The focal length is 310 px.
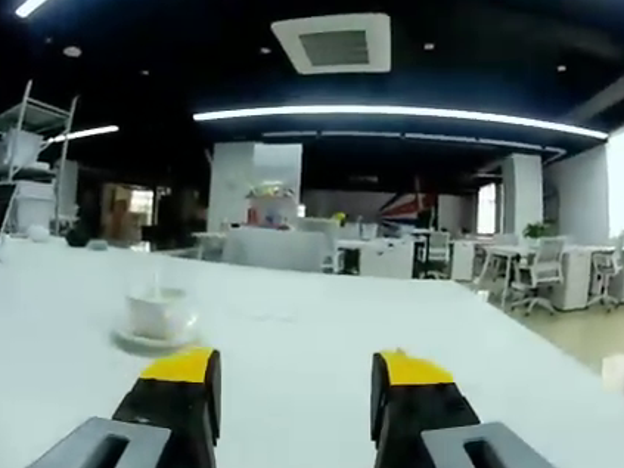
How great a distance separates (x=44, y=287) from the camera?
50.9 centimetres

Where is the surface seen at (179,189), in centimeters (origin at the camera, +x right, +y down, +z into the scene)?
(-232.7, -75.3, 508.7)

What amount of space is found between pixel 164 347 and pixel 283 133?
16.768 ft

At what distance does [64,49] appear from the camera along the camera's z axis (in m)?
2.096

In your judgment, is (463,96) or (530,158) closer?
(463,96)

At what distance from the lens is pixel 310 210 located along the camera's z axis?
5183 millimetres

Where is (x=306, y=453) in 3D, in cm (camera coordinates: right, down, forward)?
(-0.2, 18.3, 21.2)

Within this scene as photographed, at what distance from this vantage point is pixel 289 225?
426.0 centimetres

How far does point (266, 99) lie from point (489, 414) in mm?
4089

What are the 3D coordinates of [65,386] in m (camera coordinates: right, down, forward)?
(-0.253, 0.169, 0.222)

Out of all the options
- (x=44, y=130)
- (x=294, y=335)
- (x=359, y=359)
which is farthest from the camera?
(x=44, y=130)

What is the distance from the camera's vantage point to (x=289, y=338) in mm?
487

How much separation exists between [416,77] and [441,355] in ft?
10.813

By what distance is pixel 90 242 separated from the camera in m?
1.199

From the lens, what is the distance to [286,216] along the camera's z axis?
4282 millimetres

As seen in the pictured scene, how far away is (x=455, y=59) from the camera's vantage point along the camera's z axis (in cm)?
250.5

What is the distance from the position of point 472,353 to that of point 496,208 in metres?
5.749

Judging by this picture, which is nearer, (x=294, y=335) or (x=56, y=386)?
(x=56, y=386)

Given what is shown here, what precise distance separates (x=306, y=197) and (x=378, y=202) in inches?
48.17

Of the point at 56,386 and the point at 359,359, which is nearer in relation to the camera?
the point at 56,386

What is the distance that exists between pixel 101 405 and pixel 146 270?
30.08 inches

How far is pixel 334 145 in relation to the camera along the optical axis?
527.6cm

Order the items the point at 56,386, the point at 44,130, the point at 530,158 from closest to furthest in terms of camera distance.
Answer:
1. the point at 56,386
2. the point at 44,130
3. the point at 530,158
